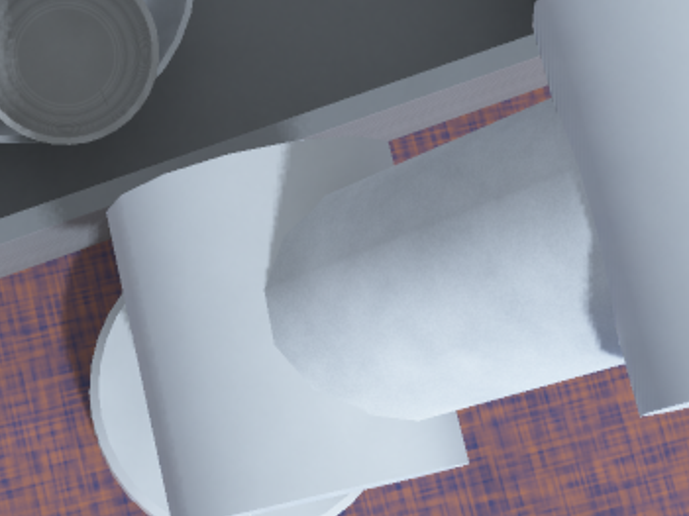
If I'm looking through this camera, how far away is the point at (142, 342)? I'd estimate 576 millimetres.
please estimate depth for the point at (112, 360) I'd estimate 739 millimetres.
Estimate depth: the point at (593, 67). The depth is 437 millimetres.
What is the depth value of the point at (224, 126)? Roughly 800 millimetres.
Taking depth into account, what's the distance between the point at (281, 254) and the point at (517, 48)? My estimate is 249 millimetres.
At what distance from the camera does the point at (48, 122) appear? I'd estimate 729 millimetres.
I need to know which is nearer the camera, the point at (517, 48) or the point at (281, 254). the point at (281, 254)
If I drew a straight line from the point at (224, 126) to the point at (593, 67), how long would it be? Around 383 millimetres, point to point.
